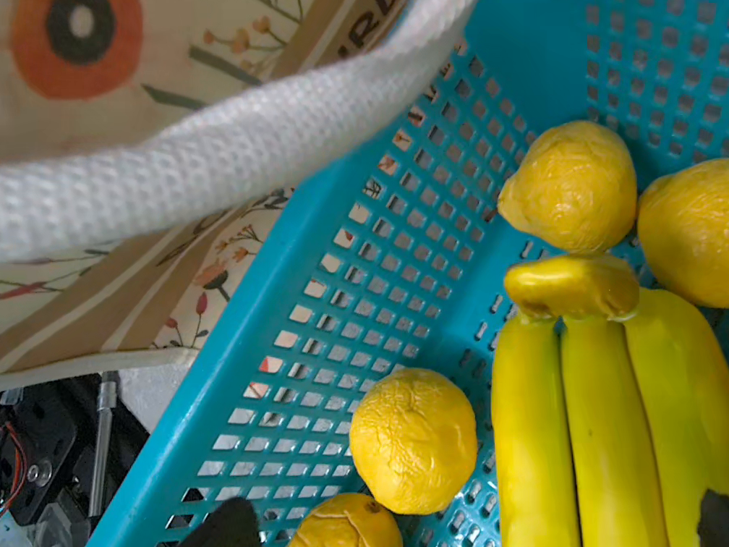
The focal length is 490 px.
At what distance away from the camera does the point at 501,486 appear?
0.17 metres

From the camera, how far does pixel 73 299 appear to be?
229mm

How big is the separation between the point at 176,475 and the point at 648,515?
6.48 inches

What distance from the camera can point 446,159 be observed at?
20.6 centimetres

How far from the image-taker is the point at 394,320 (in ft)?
0.76

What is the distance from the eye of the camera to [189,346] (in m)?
0.33

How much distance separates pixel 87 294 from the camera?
0.23m

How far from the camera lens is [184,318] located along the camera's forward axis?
1.023ft

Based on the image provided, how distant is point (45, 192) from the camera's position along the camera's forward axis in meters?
0.08

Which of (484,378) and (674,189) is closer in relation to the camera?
(674,189)

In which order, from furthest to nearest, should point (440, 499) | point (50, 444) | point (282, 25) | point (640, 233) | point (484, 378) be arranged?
1. point (50, 444)
2. point (484, 378)
3. point (440, 499)
4. point (640, 233)
5. point (282, 25)

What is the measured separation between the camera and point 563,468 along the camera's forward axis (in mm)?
161

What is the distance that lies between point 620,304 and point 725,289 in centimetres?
7.1

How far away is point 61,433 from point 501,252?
0.32 m

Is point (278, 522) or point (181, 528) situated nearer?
point (181, 528)

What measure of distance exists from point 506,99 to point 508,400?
0.12 meters

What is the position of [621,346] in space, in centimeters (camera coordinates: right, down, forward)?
(9.6, 2.6, 16.6)

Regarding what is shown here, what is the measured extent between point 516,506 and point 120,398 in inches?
11.84

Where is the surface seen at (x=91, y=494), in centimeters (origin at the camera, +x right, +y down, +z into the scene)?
(-16.7, 13.1, 36.9)

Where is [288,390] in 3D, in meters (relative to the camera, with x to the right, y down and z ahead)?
(-0.027, 0.044, 0.213)

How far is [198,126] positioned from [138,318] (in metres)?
0.23

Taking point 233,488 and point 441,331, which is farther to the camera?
point 441,331

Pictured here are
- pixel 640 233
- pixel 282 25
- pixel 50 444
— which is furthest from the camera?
pixel 50 444
